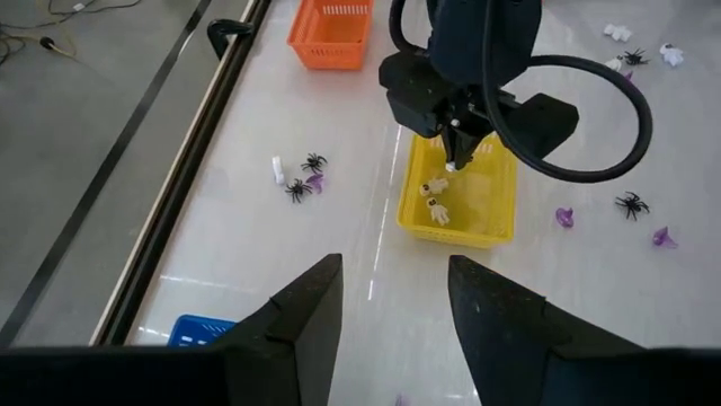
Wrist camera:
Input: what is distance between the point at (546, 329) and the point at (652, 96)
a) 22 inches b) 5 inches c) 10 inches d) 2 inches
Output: a) 22 inches
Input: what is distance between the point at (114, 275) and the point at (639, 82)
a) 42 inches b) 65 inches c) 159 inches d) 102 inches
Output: b) 65 inches
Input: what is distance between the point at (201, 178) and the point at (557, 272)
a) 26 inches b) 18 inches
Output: b) 18 inches
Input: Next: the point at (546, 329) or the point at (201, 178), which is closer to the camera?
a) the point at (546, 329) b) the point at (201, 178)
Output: a) the point at (546, 329)
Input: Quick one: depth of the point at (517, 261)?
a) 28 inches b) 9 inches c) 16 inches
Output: c) 16 inches
